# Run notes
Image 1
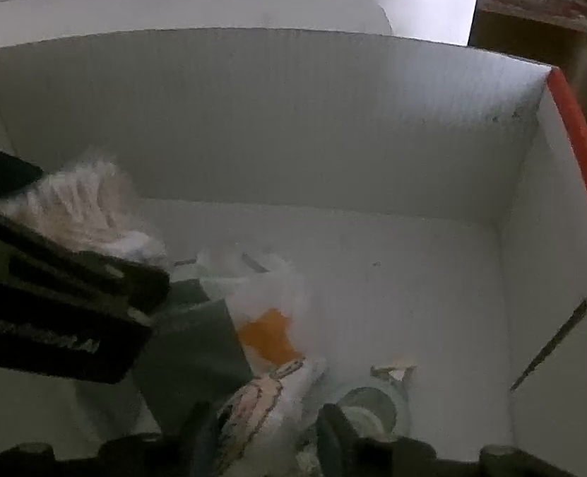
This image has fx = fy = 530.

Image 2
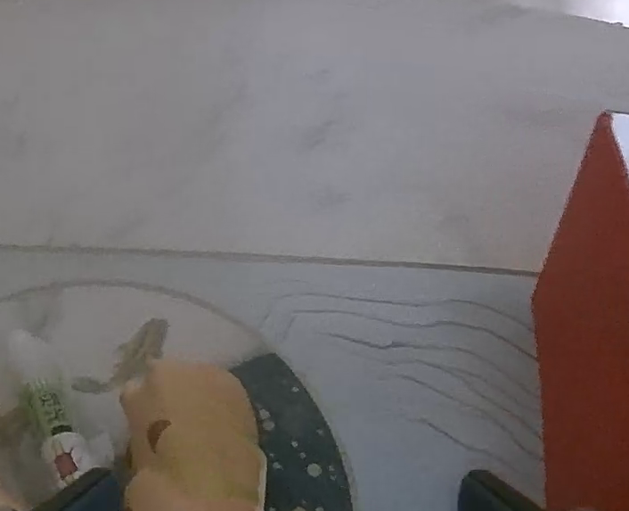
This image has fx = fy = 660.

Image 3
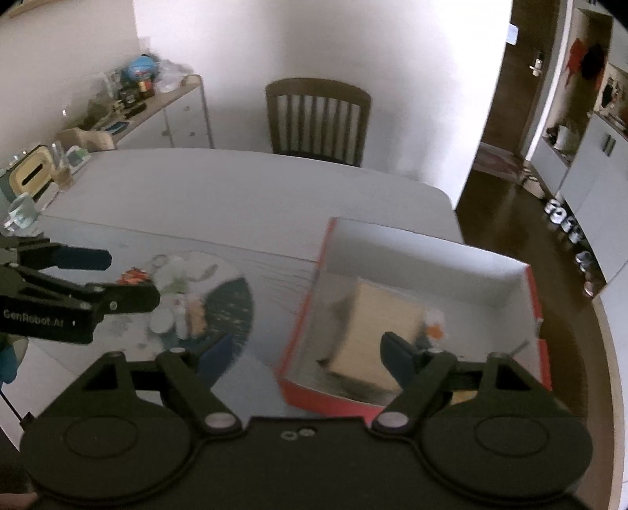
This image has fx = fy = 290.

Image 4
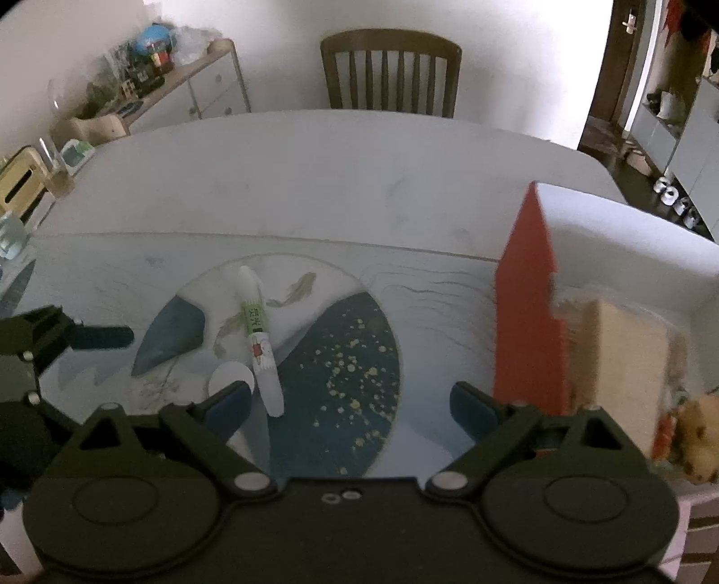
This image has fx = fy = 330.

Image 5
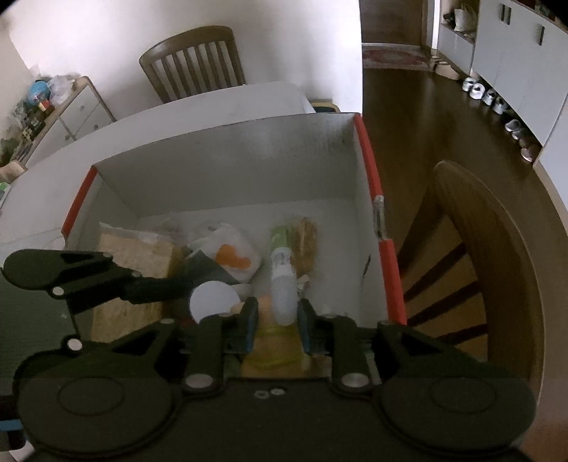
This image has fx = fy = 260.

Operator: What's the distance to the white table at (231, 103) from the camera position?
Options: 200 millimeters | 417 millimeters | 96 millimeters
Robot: 417 millimeters
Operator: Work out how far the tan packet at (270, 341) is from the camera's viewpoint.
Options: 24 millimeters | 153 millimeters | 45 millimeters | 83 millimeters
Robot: 153 millimeters
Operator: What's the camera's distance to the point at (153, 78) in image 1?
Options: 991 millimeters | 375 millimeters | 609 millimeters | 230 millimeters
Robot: 230 millimeters
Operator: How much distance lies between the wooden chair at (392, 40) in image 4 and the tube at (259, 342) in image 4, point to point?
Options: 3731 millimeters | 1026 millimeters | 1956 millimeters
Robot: 1026 millimeters
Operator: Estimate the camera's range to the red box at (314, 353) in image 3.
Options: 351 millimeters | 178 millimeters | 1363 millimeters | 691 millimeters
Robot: 351 millimeters
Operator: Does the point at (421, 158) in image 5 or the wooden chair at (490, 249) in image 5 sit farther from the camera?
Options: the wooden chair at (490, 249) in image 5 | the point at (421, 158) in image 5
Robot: the point at (421, 158) in image 5
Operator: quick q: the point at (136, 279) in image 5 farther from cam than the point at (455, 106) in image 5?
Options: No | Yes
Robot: No
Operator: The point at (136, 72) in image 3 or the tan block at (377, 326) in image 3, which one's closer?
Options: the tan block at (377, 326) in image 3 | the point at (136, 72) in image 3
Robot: the tan block at (377, 326) in image 3
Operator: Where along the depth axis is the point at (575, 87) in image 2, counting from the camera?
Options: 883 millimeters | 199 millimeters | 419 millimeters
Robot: 419 millimeters
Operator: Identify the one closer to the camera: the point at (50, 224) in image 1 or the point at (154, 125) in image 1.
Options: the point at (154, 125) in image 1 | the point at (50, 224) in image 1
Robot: the point at (50, 224) in image 1
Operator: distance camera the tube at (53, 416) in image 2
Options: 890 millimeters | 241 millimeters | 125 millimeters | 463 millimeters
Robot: 241 millimeters
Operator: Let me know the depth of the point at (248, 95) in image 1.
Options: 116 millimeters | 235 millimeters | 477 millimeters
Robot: 235 millimeters
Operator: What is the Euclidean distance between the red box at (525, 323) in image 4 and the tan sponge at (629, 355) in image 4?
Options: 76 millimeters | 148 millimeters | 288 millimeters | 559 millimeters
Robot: 76 millimeters
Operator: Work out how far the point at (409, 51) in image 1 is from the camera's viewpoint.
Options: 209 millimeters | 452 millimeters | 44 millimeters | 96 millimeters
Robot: 209 millimeters
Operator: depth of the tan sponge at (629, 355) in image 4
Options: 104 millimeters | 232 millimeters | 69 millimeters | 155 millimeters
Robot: 155 millimeters
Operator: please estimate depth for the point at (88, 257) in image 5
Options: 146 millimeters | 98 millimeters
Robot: 146 millimeters
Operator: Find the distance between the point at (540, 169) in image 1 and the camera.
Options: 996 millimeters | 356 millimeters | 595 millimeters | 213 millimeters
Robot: 213 millimeters
